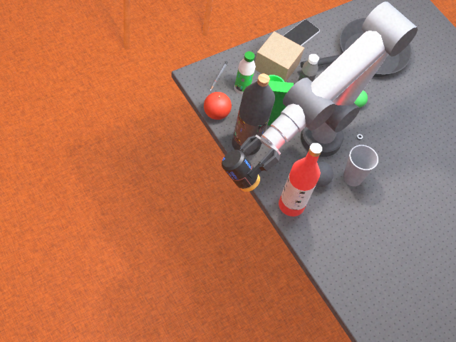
Is it the case that the jar at column 239, row 170 is closer to the camera than the surface at column 358, row 29? Return a boolean.
True
depth of the cup at column 361, row 160
Measure in metres.
Along the camera's viewing axis, the cup at column 361, row 160 is 2.05 metres out.
Please compute the straight-line distance between the jar at column 239, row 170 and the surface at column 254, row 34. Measure in metres.
The vector from the jar at column 239, row 170 to the surface at column 254, row 34 has a length of 1.71 metres.
the depth at the bottle at column 254, row 112? Measure in metres.
The depth at the bottle at column 254, row 112 is 1.89 metres.
How far is the box at column 278, row 56 from me, looking through this camera? Measure in metres.
The range from the camera to the box at column 278, row 56 is 2.17 metres.
